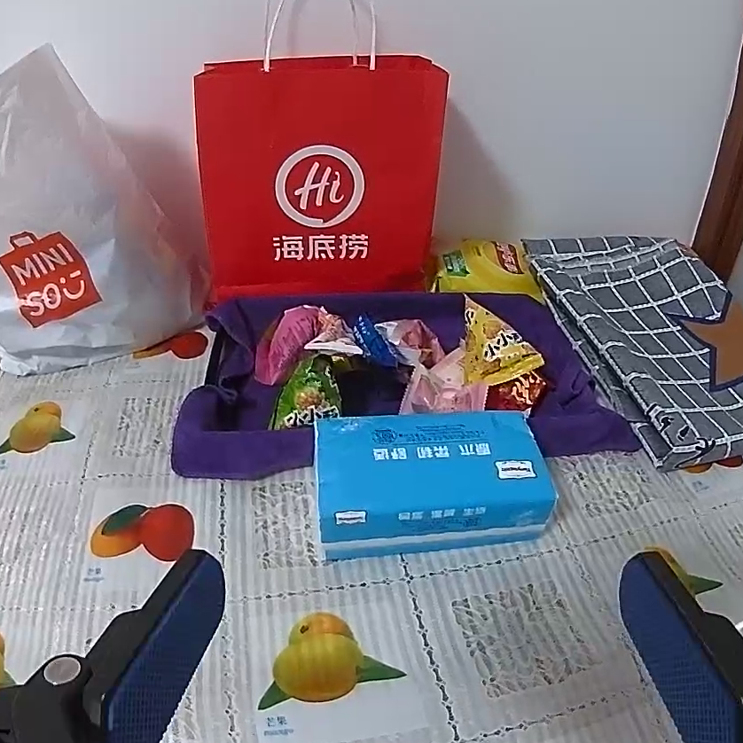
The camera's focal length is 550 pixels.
Operator: Poking the grey checked cloth seen at (616, 294) so it moves toward the image's vertical centre line: left or right side?
Robot: Right.
Operator: Someone directly in front of the camera, looking back at it, wants to face the grey checked cloth seen at (616, 294). Should they turn right or left?
Robot: Left.
Operator: If the white plastic bag seen at (50, 242) were pushed to the right in the image, would it end up nearer the photo's centre?
Robot: Yes.
Operator: Pushing the white plastic bag seen at (50, 242) leftward: does that bring it nearer the image centre?
Robot: No.
